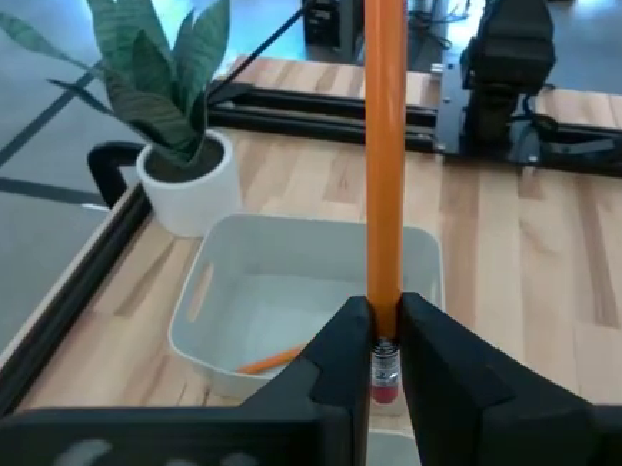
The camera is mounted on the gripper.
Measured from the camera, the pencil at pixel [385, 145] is 9 centimetres away.
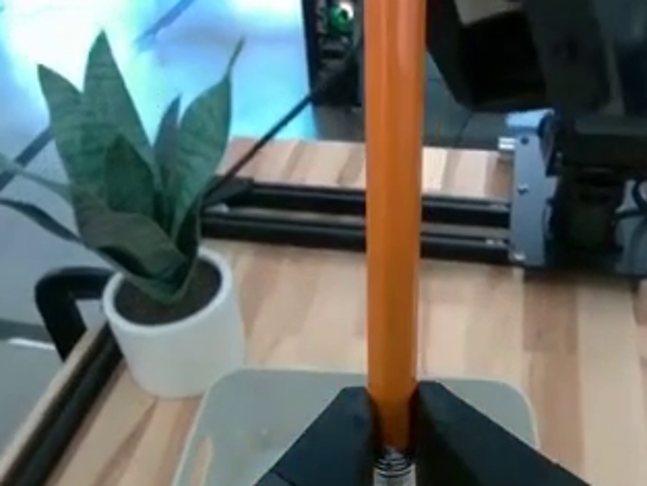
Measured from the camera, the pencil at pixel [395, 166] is 9 centimetres away.
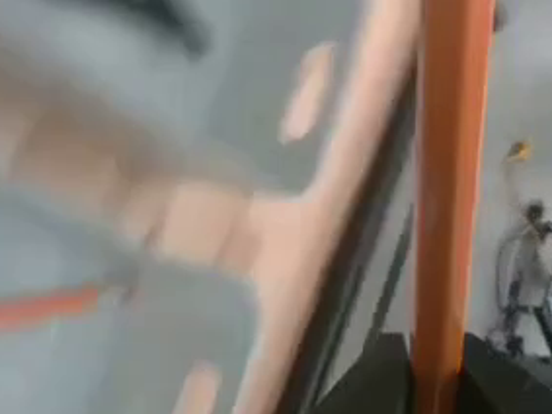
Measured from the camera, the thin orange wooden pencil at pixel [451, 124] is 7 centimetres away.
